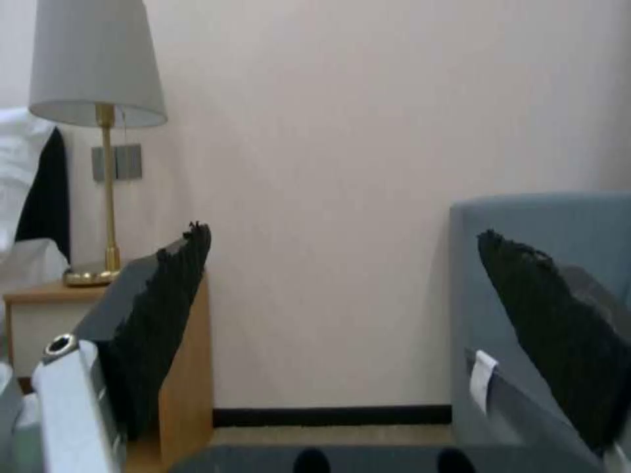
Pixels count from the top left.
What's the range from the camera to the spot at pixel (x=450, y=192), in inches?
~41.9 inches

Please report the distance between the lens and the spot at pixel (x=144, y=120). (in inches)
~37.9 inches

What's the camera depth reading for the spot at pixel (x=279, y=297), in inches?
~43.5 inches

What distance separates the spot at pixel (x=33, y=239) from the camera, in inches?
~39.8 inches

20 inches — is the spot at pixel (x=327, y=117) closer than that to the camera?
no

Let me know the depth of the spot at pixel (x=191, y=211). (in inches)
~43.9 inches

